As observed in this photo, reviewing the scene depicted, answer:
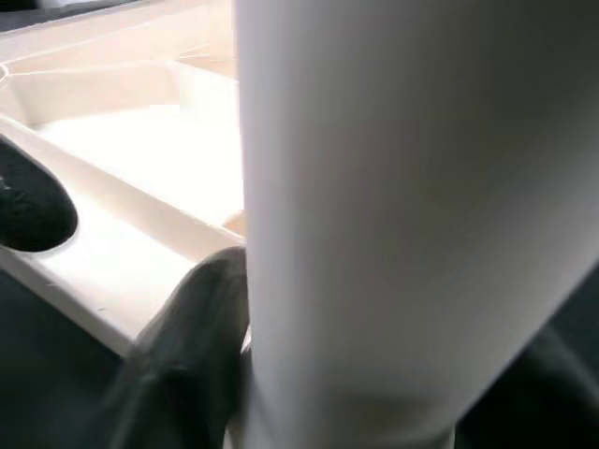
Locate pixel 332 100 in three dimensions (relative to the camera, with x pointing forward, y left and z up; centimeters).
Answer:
(4.9, -0.4, 1.5)

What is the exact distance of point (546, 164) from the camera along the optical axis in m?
0.05

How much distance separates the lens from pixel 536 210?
51 millimetres

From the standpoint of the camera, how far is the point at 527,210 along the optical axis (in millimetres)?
51

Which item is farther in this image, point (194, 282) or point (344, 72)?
point (194, 282)

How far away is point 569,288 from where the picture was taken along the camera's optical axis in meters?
0.06

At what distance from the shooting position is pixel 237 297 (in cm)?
6.7

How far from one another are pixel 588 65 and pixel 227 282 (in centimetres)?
6.0

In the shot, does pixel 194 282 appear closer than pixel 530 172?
No

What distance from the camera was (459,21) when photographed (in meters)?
0.04

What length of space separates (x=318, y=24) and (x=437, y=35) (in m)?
0.01

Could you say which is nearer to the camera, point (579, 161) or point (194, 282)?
point (579, 161)

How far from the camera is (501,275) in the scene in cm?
5.7

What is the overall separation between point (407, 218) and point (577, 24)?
29 millimetres

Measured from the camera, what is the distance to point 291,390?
5.9cm

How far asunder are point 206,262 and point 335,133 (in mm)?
39

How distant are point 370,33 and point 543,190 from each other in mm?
31

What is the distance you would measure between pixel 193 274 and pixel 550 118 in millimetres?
62

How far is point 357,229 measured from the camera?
55 millimetres

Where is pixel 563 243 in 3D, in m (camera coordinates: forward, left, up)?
(0.055, -0.039, -0.004)

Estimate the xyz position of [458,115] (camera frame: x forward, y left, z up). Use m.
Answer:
(0.046, -0.020, 0.013)
